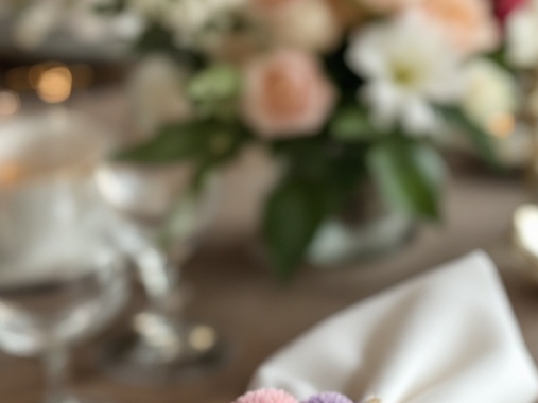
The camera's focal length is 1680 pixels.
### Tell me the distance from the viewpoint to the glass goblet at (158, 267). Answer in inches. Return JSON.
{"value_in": 32.9}

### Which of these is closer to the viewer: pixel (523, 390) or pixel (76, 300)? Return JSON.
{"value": "pixel (523, 390)"}

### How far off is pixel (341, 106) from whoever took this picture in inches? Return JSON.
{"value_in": 33.8}

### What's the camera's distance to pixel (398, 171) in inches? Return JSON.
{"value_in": 33.4}

